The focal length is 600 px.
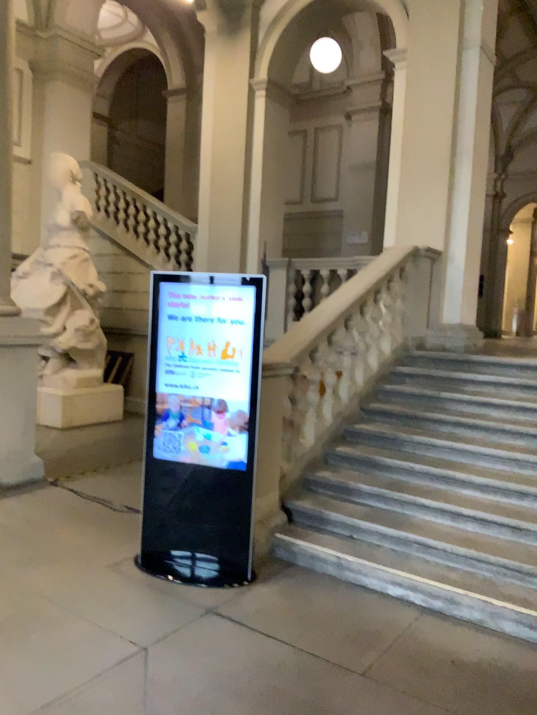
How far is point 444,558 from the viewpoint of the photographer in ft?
11.6

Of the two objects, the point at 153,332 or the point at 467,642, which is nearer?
the point at 467,642

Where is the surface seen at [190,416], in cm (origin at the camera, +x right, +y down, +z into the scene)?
(-49, 37, 367)

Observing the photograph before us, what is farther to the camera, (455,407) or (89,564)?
(455,407)

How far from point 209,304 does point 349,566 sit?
5.88ft

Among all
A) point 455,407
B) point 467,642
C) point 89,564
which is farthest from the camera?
point 455,407

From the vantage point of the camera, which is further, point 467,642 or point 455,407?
point 455,407

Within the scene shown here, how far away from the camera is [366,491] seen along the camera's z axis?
14.0ft

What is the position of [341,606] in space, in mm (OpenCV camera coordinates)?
(394, 1383, 3301)

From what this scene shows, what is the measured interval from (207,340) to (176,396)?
1.32ft

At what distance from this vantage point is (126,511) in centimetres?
458

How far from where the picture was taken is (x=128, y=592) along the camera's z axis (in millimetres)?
3338

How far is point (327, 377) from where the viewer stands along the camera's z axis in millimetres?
4777

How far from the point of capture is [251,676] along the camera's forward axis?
2633 millimetres

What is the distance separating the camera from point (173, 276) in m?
3.69

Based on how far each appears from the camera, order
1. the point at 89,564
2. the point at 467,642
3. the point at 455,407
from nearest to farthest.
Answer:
1. the point at 467,642
2. the point at 89,564
3. the point at 455,407

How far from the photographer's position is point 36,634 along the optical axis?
286cm

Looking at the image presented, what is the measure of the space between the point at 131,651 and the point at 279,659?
0.69 metres

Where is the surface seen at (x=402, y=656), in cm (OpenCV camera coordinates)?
(63, 144, 286)

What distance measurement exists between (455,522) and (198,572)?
1623 mm

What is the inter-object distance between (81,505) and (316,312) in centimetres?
236

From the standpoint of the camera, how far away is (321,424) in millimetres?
4738

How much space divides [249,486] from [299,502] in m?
0.76
